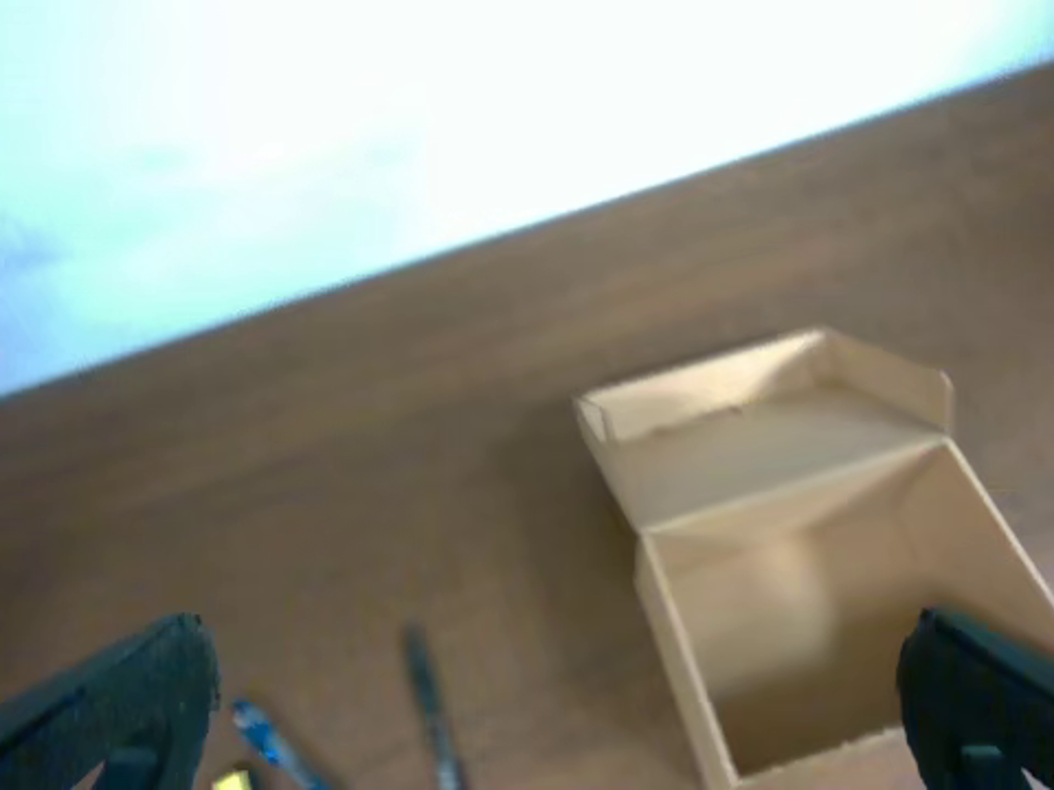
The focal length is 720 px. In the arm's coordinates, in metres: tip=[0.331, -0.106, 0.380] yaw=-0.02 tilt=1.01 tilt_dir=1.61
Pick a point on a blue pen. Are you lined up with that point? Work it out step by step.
Blue pen: pixel (251, 723)
Spot straight below the gripper: below the picture
Gap right in the picture ~ -0.232 m
Gap up in the picture ~ 0.035 m
Picture right, in the arm's axes = (cos(yaw), sin(yaw)) = (cos(-0.02), sin(-0.02)) = (1.000, -0.020)
Picture up, in the arm's axes = (-sin(yaw), cos(yaw)) = (0.020, 1.000)
Move = gap right * picture right + gap up * picture up = -0.232 * (1.000, -0.020) + 0.035 * (0.020, 1.000) = (-0.231, 0.040) m
Target = tip + move = (0.331, -0.106) + (-0.231, 0.040) = (0.100, -0.066) m
Length of the move = sqrt((-0.231)**2 + 0.040**2) = 0.234 m
Lined up (within 0.02 m)? 0.234 >= 0.02, so no
